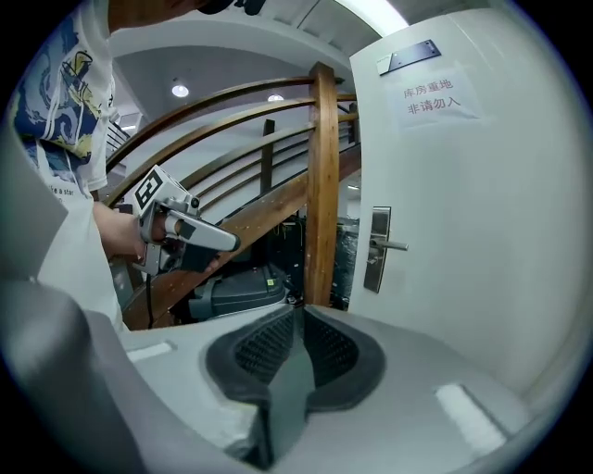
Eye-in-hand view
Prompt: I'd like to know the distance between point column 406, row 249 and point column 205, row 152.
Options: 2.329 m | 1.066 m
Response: 2.329 m

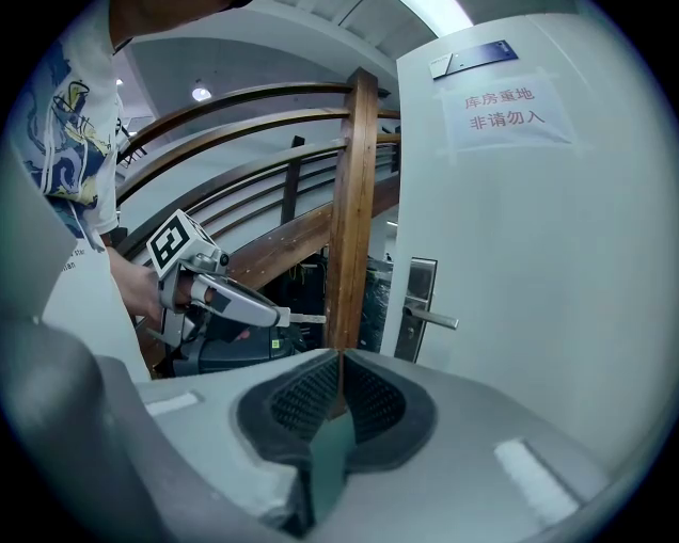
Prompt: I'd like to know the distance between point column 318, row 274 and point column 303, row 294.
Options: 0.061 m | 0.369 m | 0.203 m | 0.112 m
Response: 0.203 m

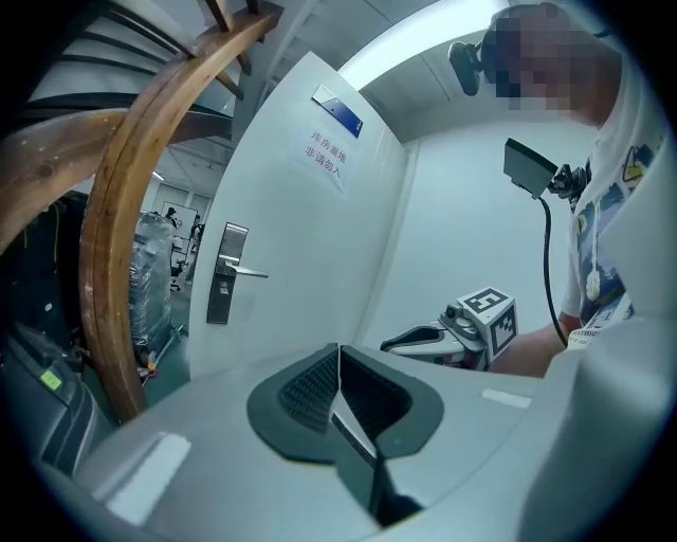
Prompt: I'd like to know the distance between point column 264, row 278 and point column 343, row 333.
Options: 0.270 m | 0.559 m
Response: 0.559 m

